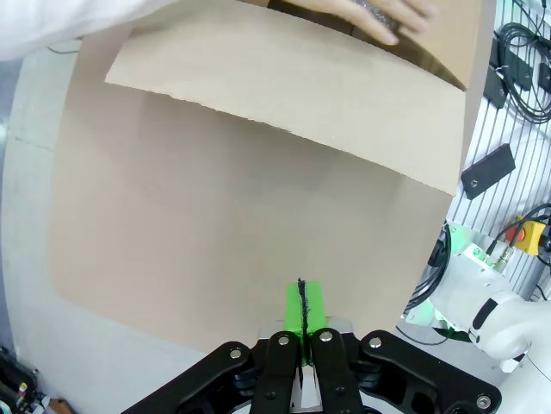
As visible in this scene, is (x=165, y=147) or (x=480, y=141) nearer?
(x=165, y=147)

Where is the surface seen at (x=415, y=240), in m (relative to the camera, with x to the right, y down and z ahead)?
(0.209, 0.044, 0.427)

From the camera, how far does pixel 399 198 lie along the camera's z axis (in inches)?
16.18

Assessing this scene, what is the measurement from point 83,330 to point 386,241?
1590 millimetres

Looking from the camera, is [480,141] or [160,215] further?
[480,141]

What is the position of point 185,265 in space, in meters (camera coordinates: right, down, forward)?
(-0.125, 0.078, 0.428)

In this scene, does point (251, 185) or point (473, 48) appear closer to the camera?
point (473, 48)

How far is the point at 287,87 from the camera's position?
0.830ft

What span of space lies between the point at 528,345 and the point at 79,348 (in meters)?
1.88

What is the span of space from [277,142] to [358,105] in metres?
0.15

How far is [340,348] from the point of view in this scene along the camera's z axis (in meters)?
0.10

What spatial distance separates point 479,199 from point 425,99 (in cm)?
42.1

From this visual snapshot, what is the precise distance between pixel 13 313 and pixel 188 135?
1.91 m

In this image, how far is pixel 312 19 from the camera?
0.34 metres

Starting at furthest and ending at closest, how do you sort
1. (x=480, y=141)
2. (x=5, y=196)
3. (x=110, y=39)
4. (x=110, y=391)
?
(x=110, y=391) > (x=5, y=196) > (x=480, y=141) > (x=110, y=39)

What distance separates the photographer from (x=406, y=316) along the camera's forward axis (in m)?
0.61

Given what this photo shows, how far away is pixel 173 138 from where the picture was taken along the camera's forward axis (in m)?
0.39

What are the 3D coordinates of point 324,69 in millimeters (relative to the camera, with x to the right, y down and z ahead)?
(45, -126, 259)

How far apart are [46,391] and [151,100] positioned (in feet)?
7.48

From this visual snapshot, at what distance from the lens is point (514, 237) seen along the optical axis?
1.707 ft

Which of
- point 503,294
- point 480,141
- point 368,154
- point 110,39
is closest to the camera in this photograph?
point 368,154

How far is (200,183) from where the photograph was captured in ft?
1.32

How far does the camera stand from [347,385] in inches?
3.14
